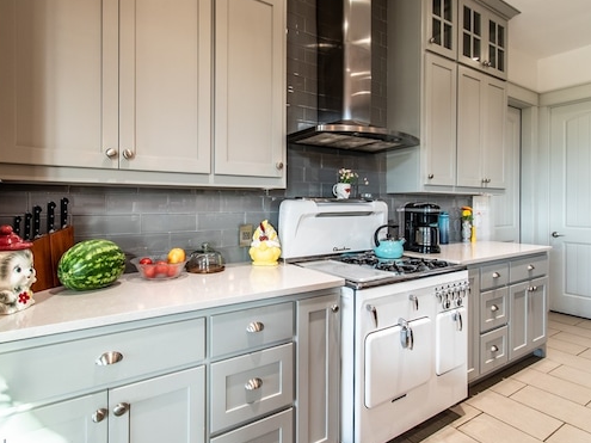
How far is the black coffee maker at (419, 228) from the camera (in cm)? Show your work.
Edge pixels: (421, 202), (421, 253)
Real size: about 37.9 cm
Size in the image = 253 - 202 = 51 px
Focal length: about 330 px
Distance from the camera = focal length * real size / size in the image = 330 * 37.9 / 51 = 245.2 cm
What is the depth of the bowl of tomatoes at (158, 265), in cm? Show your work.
Edge pixels: (133, 264), (185, 251)
Real size: about 23.9 cm
Size in the image = sqrt((185 - 133)^2 + (264 - 251)^2) = 54 px
Distance from the camera = focal length * real size / size in the image = 330 * 23.9 / 54 = 146.1 cm
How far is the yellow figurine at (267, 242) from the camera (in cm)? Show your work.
Edge pixels: (265, 219), (265, 265)
Real size: about 26.1 cm
Size in the image = 265 - 219 = 46 px
Distance from the camera = focal length * real size / size in the image = 330 * 26.1 / 46 = 187.2 cm
